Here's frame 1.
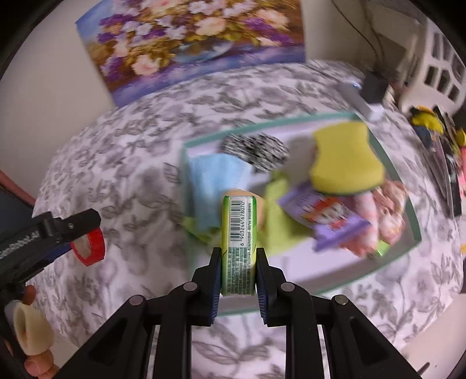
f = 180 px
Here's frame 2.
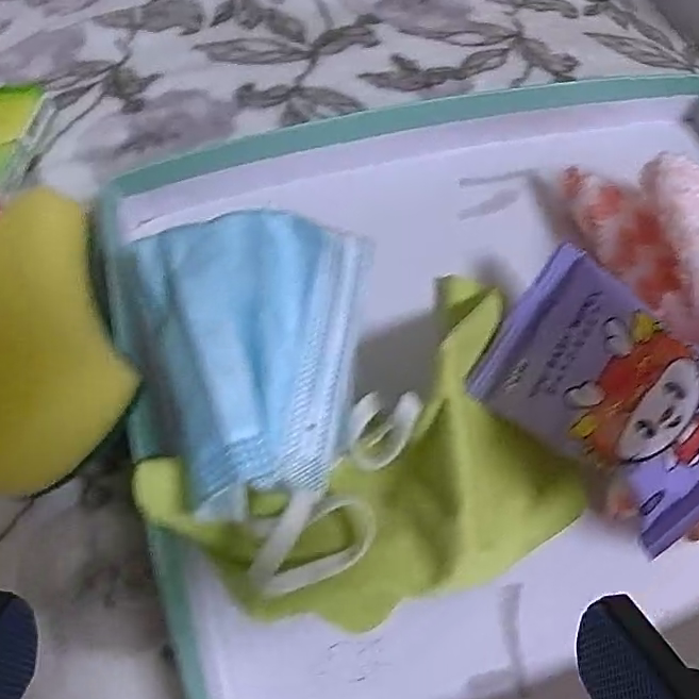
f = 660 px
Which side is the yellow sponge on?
left
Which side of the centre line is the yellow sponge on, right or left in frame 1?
right
